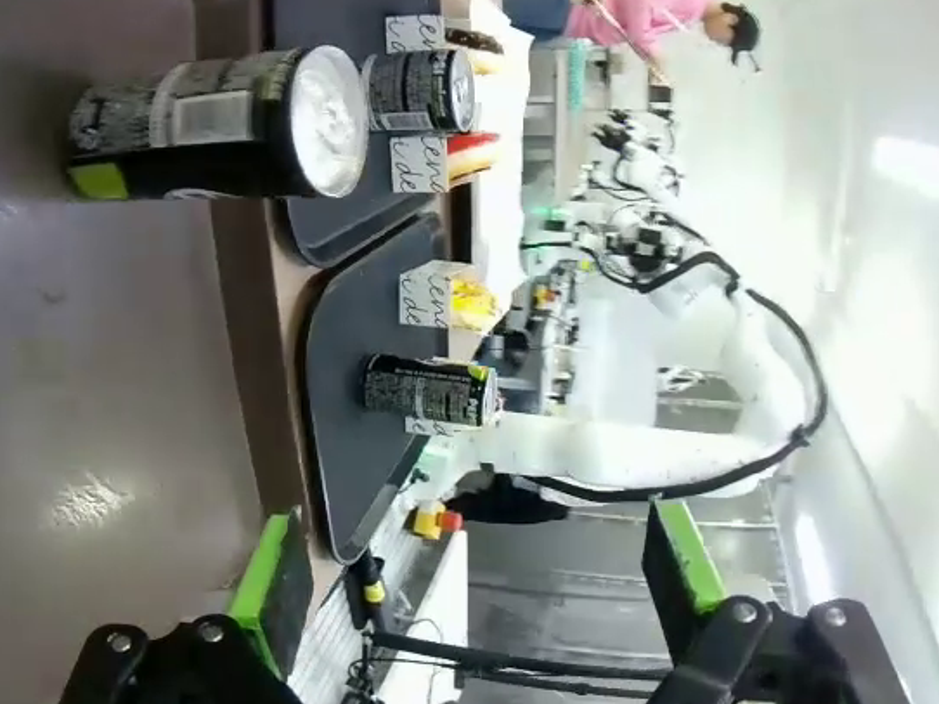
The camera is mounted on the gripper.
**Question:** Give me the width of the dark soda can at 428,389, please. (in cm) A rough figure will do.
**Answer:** 5 centimeters.

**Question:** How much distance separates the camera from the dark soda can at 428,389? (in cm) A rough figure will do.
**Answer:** 52 centimeters.

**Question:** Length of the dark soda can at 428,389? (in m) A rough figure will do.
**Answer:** 0.12 meters.

